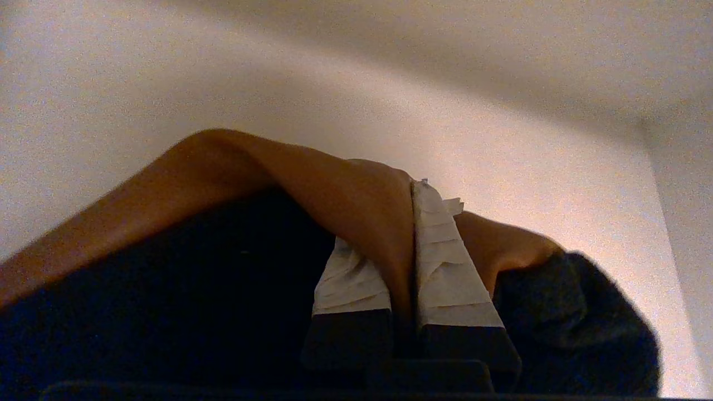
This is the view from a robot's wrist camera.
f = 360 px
The depth of the spot at pixel (628, 254) is four hundred seventy-two millimetres.
From the lens, the spot at pixel (560, 209) is about four hundred forty-three millimetres away.
Measured from the camera, the spot at pixel (607, 246) is four hundred sixty-one millimetres away.
The estimated depth of the spot at pixel (696, 353) from the camera is four hundred fifty-two millimetres.
